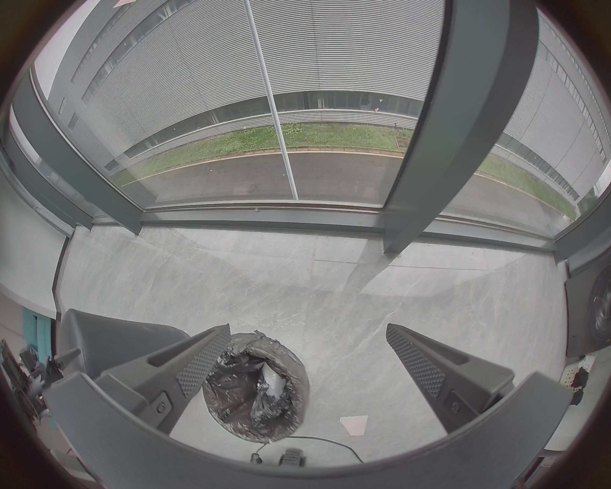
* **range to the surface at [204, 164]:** 0.471 m
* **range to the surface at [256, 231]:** 0.679 m
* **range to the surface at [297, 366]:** 0.297 m
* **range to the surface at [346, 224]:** 0.583 m
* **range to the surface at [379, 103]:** 0.261 m
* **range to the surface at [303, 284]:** 0.562 m
